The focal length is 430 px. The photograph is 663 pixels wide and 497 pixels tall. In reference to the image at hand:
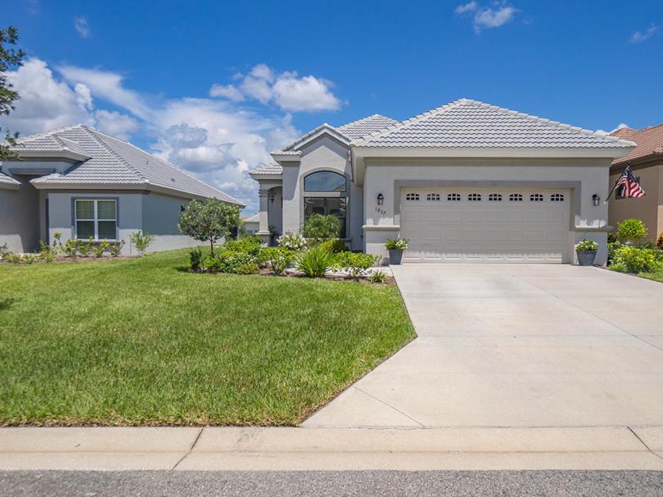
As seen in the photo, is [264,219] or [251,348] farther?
[264,219]

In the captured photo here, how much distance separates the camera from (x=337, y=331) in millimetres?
6313

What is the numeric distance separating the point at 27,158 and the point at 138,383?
1963cm

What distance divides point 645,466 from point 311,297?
6151mm

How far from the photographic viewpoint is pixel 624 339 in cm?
580

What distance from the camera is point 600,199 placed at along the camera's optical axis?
511 inches

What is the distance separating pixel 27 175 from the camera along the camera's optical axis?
2010cm

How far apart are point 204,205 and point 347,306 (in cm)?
689

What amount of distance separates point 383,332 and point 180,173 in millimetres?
27470

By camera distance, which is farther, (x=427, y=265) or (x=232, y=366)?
(x=427, y=265)

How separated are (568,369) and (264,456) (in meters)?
3.63

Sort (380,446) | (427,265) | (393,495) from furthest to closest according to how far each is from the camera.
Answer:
(427,265) → (380,446) → (393,495)

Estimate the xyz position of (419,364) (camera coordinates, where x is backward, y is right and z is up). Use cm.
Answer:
(-512, 106, -140)

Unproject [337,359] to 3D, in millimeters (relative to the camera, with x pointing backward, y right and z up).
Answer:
(-5203, 76, -1348)

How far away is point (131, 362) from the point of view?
17.1 feet

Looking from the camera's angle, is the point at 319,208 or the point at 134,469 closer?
the point at 134,469

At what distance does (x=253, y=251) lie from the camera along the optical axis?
12.8 m

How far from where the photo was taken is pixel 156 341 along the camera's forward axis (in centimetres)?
603

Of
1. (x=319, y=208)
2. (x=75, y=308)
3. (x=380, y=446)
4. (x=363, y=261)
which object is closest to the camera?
(x=380, y=446)

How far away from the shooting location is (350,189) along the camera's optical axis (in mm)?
18811

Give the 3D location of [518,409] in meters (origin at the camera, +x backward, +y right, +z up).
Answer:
(-3.99, 1.79, -1.54)

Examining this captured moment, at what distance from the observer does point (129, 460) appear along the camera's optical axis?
3.40 metres

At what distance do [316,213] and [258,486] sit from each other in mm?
16274
